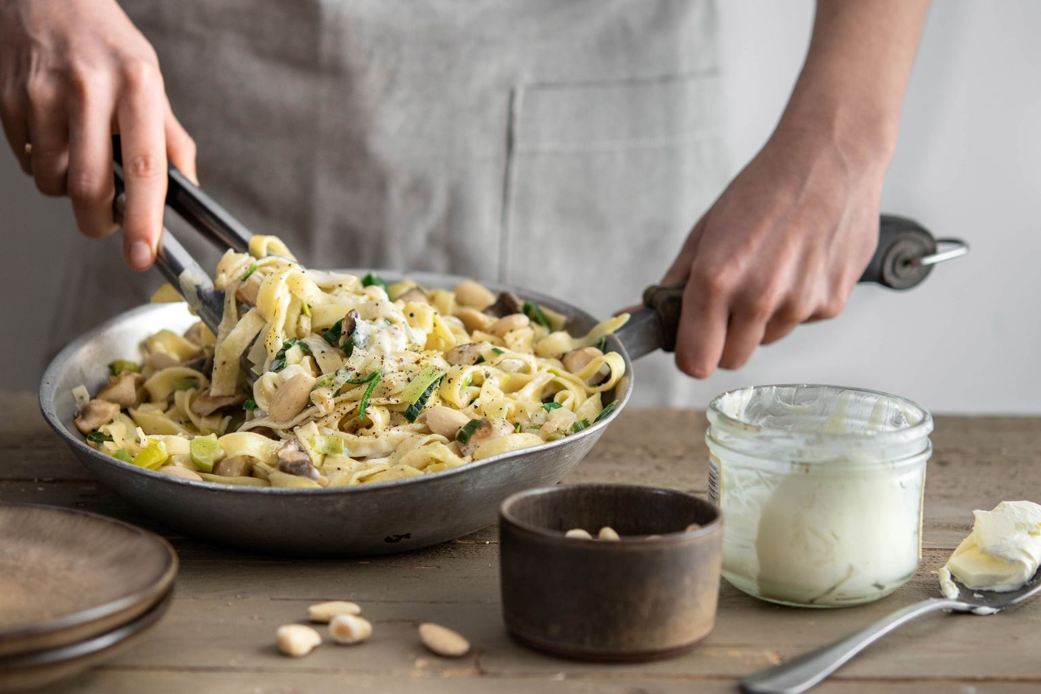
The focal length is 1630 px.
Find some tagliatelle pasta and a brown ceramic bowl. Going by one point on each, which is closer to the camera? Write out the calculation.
Tagliatelle pasta: pixel (347, 382), depth ~ 70.9 cm
Brown ceramic bowl: pixel (609, 571), depth ~ 55.7 cm
Compare the depths: 55.7 < 70.9
Closer to the camera: brown ceramic bowl
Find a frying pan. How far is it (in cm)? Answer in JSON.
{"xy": [396, 497], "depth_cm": 62.7}
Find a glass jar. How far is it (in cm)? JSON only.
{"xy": [817, 491], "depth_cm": 60.2}
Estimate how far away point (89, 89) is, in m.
0.800
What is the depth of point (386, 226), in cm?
105.2
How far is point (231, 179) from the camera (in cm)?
104.2
